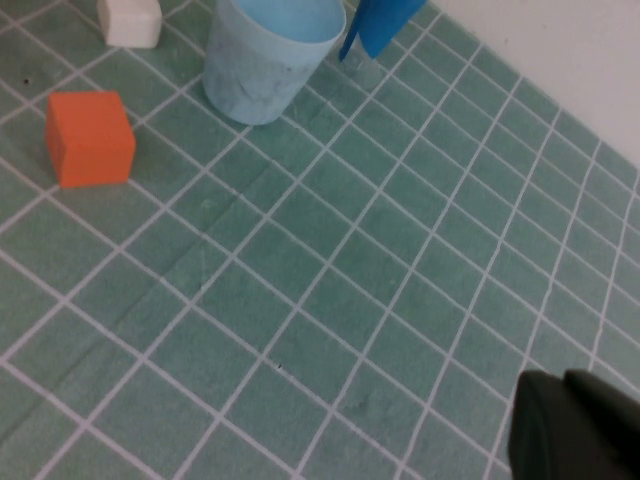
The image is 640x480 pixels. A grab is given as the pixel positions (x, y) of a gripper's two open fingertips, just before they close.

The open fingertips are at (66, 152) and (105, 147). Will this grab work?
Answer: No

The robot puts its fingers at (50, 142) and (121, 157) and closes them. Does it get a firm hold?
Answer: No

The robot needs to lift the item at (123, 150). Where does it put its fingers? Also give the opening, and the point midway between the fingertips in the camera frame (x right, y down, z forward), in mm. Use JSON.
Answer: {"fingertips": [[29, 154], [138, 146]], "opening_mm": 58, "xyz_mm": [-126, -54, 338]}

